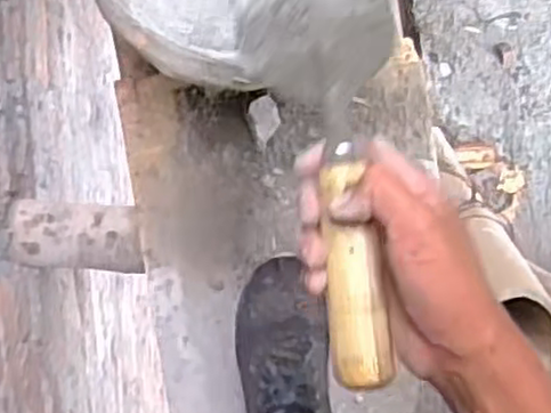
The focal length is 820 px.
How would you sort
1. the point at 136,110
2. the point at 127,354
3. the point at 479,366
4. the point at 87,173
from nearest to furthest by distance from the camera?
the point at 479,366, the point at 136,110, the point at 87,173, the point at 127,354

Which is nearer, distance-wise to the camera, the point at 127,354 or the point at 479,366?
the point at 479,366

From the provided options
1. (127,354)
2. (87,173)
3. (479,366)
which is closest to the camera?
(479,366)

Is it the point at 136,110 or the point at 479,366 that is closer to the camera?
the point at 479,366

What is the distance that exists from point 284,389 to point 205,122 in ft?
0.958

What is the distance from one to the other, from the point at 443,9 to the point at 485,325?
7.934 ft

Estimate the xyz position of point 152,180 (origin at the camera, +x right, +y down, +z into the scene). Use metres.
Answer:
(-0.133, -0.028, 0.889)

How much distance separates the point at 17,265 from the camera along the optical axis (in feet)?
3.304

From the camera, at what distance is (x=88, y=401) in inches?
50.45

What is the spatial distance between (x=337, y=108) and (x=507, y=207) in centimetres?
248.4

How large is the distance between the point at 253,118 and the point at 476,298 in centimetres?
51.8

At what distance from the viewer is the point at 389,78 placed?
3.021 feet

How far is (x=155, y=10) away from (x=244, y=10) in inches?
13.62

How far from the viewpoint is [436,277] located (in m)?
0.399

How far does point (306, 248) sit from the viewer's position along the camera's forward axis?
0.444 metres

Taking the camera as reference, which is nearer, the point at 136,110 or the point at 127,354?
the point at 136,110

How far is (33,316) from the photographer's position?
3.399 ft

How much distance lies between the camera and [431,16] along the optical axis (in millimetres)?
2686

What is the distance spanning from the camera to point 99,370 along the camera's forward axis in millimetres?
1363

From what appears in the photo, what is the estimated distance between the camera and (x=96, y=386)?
1335mm

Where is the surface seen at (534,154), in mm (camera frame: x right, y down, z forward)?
(873, -176, 2767)

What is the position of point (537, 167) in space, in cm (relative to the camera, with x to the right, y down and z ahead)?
(88.6, -13.4, 277.4)

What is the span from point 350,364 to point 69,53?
3.362ft
